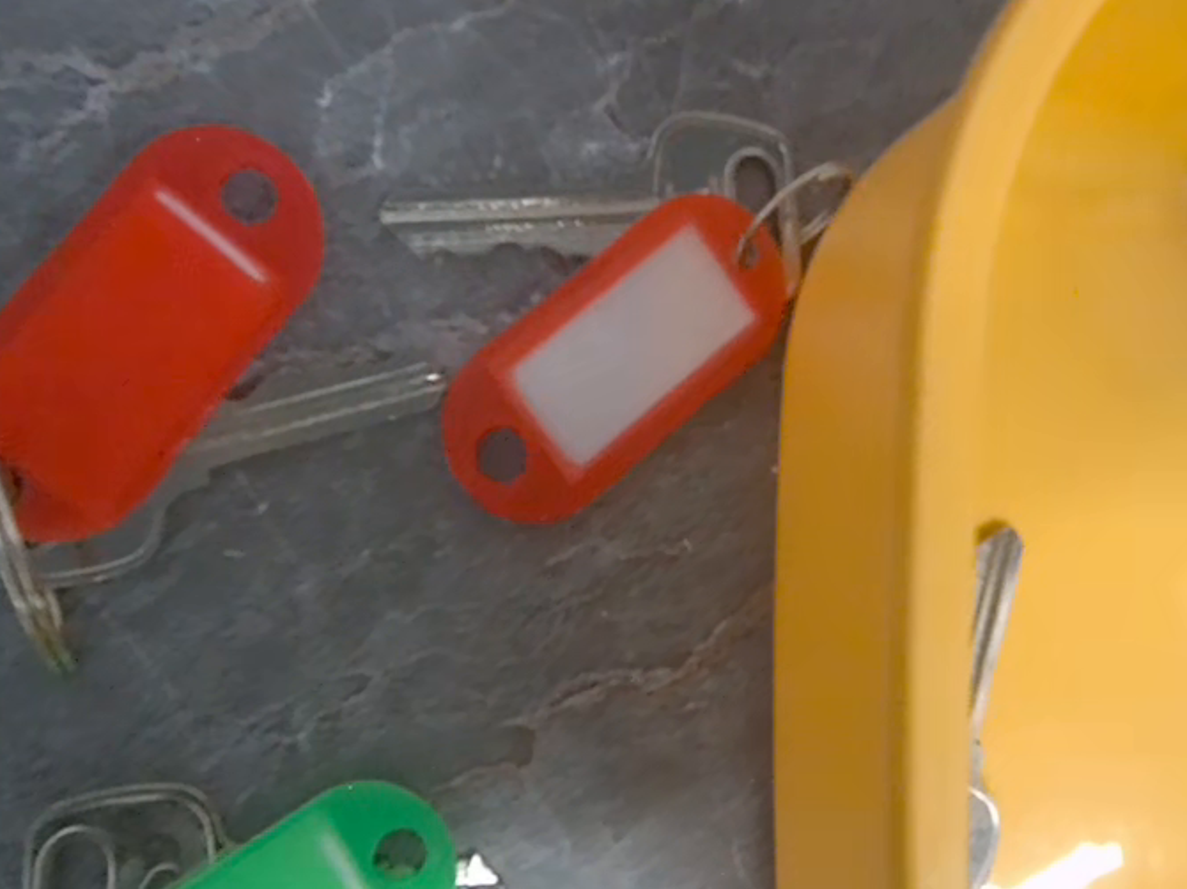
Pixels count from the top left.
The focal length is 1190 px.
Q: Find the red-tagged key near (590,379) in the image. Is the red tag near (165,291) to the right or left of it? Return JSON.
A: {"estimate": "left"}
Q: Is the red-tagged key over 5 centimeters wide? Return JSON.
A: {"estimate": false}
